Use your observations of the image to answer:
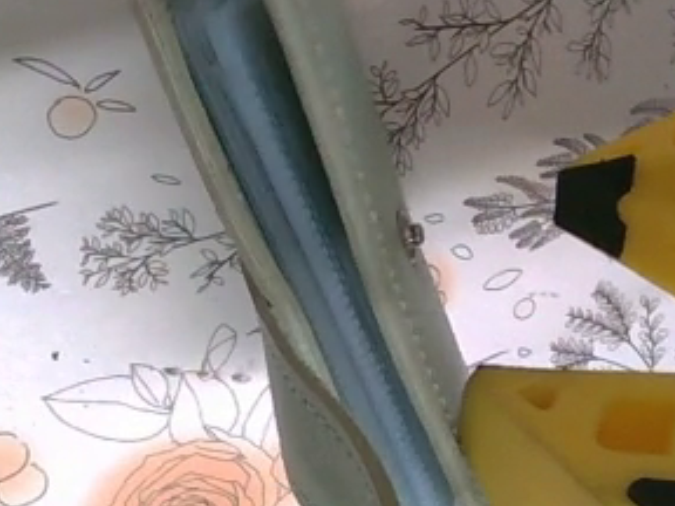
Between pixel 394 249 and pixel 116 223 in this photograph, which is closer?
pixel 394 249

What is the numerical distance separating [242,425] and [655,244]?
0.096 metres

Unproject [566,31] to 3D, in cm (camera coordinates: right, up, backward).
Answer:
(5.5, 5.3, -21.5)

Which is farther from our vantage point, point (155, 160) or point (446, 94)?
point (446, 94)

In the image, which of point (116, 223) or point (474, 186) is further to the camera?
point (474, 186)

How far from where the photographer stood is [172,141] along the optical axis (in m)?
0.179

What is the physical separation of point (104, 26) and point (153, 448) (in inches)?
3.37

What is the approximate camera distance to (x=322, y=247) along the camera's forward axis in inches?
4.74

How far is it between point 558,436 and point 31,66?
0.365ft

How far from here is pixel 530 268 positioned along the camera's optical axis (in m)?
0.227

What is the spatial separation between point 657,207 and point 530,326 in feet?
0.203

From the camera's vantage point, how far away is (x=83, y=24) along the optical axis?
16.7 centimetres

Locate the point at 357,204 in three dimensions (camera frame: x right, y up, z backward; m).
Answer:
(0.003, 0.006, -0.117)

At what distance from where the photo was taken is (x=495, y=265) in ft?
0.729

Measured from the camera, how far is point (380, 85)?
0.196 metres

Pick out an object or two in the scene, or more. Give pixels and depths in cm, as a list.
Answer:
- card holder (298, 216): 11.9 cm

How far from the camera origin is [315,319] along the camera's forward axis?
126mm

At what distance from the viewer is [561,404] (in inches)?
4.82
